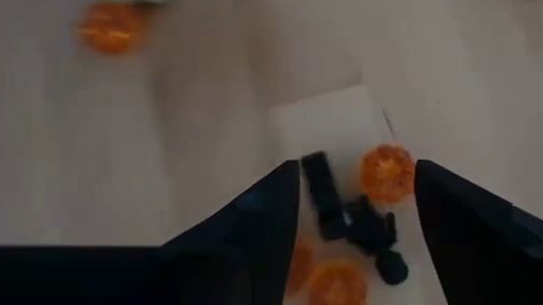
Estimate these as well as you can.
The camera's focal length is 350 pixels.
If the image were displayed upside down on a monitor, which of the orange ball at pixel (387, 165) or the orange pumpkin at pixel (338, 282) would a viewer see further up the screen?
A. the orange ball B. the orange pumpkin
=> B
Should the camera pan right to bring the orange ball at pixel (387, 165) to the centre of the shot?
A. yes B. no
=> A
